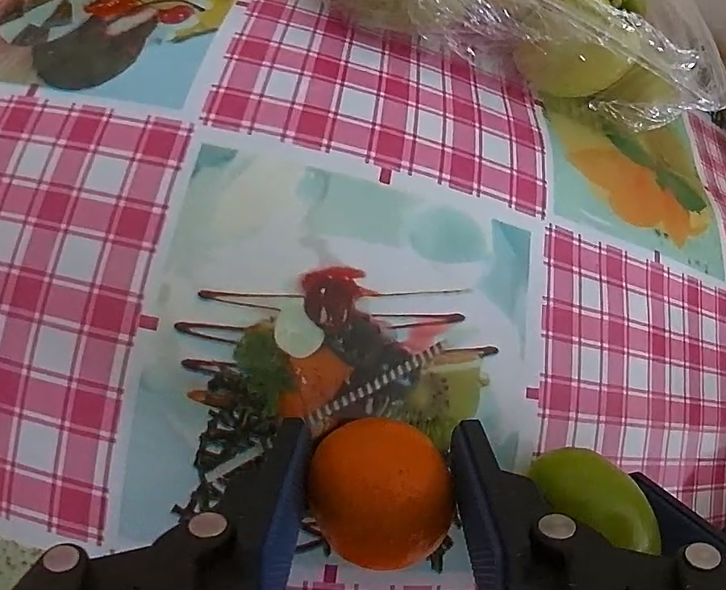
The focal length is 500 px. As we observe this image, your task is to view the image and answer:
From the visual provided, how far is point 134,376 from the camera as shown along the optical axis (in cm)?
12.1

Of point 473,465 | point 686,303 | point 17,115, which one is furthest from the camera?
point 686,303

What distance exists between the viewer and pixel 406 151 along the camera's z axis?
0.535ft

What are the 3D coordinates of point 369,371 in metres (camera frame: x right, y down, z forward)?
(0.002, 0.022, 0.141)

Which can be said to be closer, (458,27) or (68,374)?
(68,374)

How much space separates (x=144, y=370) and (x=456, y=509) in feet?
0.29

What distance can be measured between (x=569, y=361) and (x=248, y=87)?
0.14m

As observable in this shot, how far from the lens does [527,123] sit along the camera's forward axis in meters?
0.18

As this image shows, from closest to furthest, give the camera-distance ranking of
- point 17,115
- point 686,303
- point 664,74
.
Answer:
point 17,115 → point 664,74 → point 686,303

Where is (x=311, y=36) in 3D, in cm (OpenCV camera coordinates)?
(-2.0, -9.7, 16.8)

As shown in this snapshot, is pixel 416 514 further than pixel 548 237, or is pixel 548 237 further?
pixel 548 237

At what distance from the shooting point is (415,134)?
16.6 cm

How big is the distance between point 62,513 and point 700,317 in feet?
0.84

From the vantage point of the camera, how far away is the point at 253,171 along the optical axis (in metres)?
0.15

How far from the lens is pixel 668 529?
0.410ft

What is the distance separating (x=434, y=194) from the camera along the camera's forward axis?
6.36 inches

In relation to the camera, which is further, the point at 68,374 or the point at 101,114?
the point at 101,114

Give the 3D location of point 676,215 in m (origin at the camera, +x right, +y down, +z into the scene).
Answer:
(0.149, -0.038, 0.201)

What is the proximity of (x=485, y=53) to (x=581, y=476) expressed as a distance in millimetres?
159

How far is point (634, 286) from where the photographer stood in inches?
7.12

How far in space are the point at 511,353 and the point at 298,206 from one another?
8.2cm

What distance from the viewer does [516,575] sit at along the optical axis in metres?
0.07

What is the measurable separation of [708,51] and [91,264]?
0.858ft
